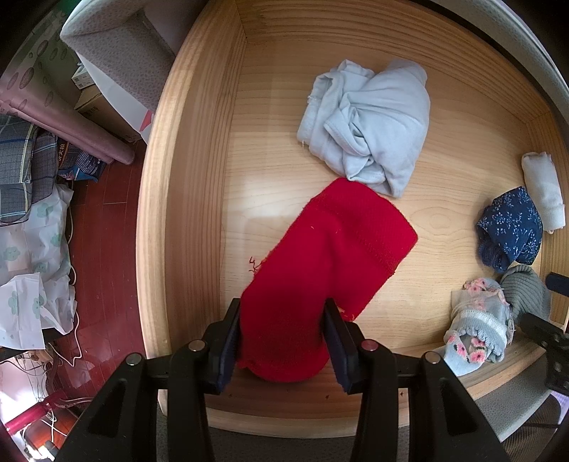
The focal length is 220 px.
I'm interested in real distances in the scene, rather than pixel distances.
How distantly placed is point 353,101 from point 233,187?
9.9 centimetres

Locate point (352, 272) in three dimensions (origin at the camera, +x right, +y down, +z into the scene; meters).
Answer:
(0.032, 0.012, 0.095)

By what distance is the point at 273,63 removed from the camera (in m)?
0.14

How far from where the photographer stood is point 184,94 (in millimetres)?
75

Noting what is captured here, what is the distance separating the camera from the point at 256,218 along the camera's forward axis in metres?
0.15

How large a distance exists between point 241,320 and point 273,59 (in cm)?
20.6

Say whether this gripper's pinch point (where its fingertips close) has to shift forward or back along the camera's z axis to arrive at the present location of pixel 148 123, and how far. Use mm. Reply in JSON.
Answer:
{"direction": "forward", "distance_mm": 27}

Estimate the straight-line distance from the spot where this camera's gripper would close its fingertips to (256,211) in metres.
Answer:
0.06

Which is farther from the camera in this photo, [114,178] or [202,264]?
[114,178]

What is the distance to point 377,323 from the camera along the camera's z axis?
0.473 feet

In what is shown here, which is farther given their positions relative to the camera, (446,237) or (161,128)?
(446,237)

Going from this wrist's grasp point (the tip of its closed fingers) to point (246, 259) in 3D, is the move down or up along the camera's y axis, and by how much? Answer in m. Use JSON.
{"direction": "up", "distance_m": 0.025}

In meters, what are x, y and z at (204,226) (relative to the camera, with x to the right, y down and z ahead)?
(-0.044, -0.010, 0.118)

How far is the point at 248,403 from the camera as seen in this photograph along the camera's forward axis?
3.40 inches

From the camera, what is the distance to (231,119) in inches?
5.65

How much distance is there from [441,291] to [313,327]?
0.409 feet

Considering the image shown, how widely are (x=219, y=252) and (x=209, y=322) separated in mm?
48

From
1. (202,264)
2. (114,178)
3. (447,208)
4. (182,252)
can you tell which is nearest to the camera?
(182,252)

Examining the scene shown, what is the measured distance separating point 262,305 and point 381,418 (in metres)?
0.07

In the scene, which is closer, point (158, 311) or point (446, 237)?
point (158, 311)

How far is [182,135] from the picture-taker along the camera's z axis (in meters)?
0.08

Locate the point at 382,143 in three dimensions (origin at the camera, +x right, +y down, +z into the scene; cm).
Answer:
(6.0, -6.0, 10.9)

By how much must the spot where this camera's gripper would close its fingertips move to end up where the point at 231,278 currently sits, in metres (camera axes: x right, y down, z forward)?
(-0.034, -0.011, 0.018)

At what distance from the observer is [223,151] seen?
13.7cm

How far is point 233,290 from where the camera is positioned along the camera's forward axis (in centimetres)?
14.9

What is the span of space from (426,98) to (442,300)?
0.512 feet

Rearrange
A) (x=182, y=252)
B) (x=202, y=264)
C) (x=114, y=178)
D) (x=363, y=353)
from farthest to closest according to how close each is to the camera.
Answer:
(x=114, y=178) > (x=202, y=264) > (x=182, y=252) > (x=363, y=353)
